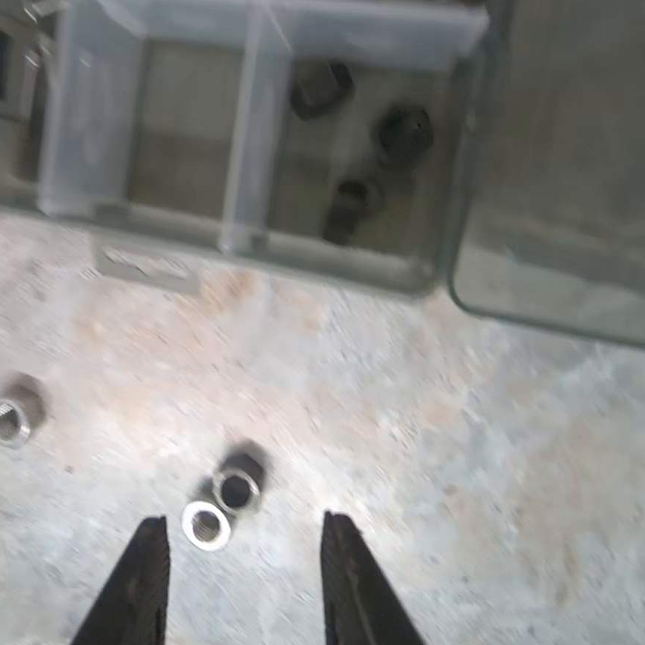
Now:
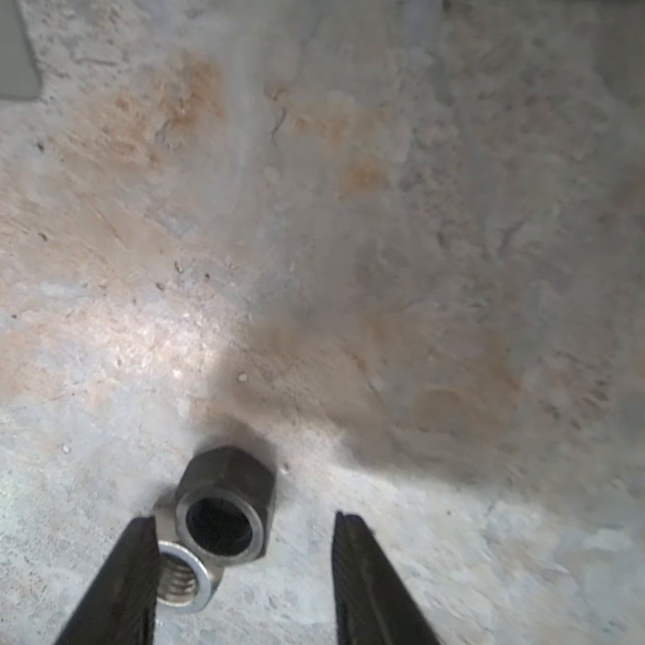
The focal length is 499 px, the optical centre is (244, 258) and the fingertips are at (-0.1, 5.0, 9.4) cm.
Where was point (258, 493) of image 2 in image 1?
[257, 478]
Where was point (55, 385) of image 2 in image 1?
[154, 417]
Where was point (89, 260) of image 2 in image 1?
[182, 352]
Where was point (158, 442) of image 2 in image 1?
[205, 451]
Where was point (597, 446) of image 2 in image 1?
[414, 456]
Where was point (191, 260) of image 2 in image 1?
[232, 355]
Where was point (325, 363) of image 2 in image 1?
[292, 410]
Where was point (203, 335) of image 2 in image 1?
[234, 392]
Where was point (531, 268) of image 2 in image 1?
[380, 369]
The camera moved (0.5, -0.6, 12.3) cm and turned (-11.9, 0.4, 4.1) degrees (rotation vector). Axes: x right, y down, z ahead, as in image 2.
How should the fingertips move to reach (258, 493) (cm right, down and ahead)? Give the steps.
Match in image 1: (257, 478)
Lens distortion: small, but non-square pixels can throw off triangulation
Estimated depth ~ 10.9 cm
Right of the camera ~ 0.3 cm
Down from the camera ~ 4.8 cm
From the fingertips = (right, down, depth) - fingertips = (0.3, 4.8, 10.9) - (-0.1, 5.0, 9.4) = (0.4, -0.2, 1.5) cm
Would closing now pinch that exact spot? maybe
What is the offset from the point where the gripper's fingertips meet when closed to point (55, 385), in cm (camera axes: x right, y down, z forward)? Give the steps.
Match in image 1: (154, 417)
Lens distortion: small
Without the rotation = (154, 417) rotated by (11.9, -0.4, -4.1) degrees = (162, 314)
Parallax in x = 162 - 55 = 107 px
Pixels from centre = 162 - 244 = -82 px
Depth = (focal length * move right - pixels from centre * move ahead) / parallax = (499 * 0.5 - (-82) * 12.3) / 107 = (249.5 - (-1008.6)) / 107 = 1258.1 / 107 = 11.8 cm
Right of the camera ~ -4.5 cm
Down from the camera ~ 2.8 cm
From the fingertips = (right, down, depth) - fingertips = (-4.5, 2.8, 11.8) - (-0.1, 5.0, 9.4) = (-4.4, -2.2, 2.4) cm
Would closing now pinch that exact spot? no
